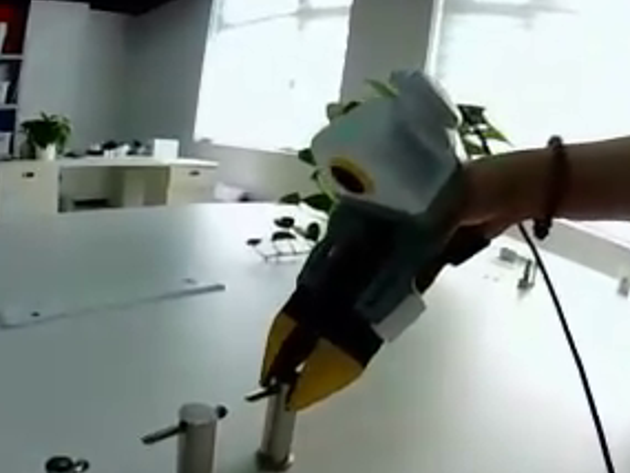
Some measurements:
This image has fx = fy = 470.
What's the camera's distance to the surface at (231, 151)?
a) 2.22 meters
b) 4.16 meters
c) 1.18 meters
b
Distance between the surface at (498, 111) and the surface at (248, 295) please
a) 1.21 meters
b) 0.60 meters
c) 0.30 meters
d) 2.45 meters
d
what depth is the surface at (533, 43) at
a) 1.13 meters
b) 2.39 meters
b
